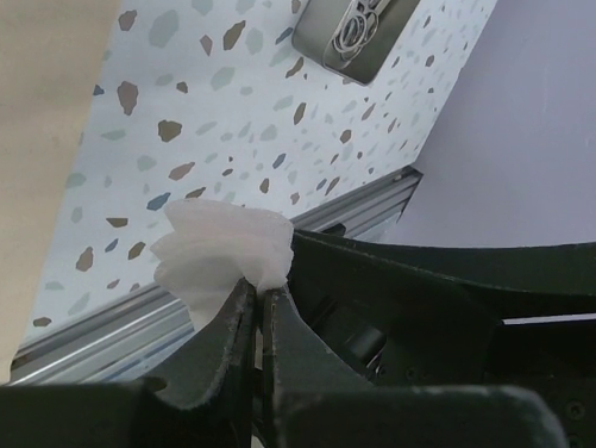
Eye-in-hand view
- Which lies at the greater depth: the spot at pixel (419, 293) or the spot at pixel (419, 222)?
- The spot at pixel (419, 222)
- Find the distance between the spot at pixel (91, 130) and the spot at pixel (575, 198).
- 58.0 cm
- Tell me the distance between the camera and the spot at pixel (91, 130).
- 24.0 cm
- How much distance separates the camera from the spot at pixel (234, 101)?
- 31.0 cm
